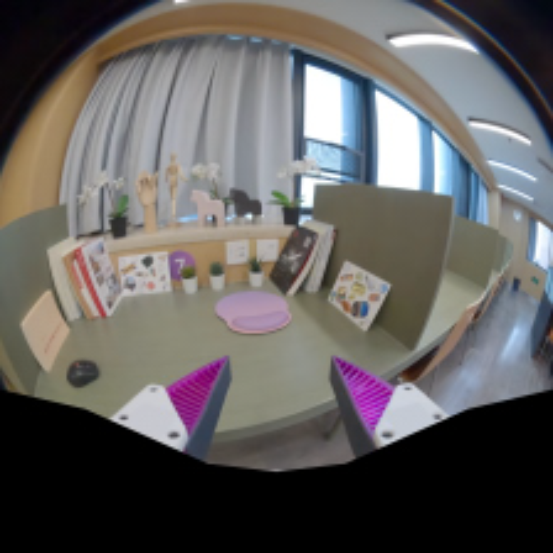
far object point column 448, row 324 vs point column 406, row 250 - Point column 448, row 324.
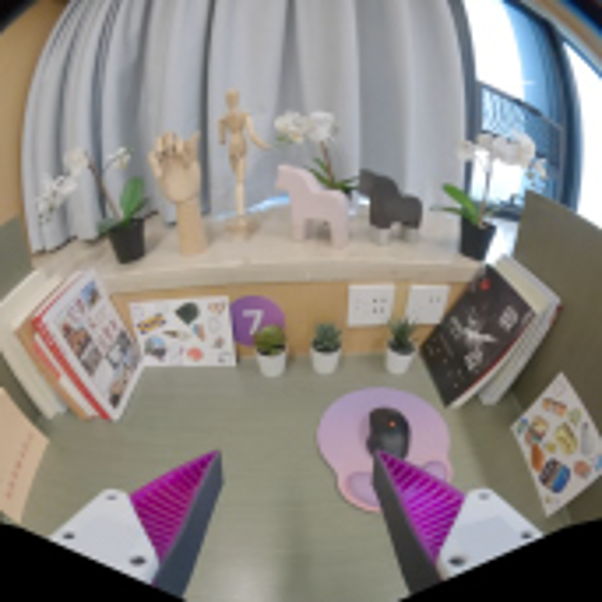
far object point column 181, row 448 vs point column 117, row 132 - Point column 117, row 132.
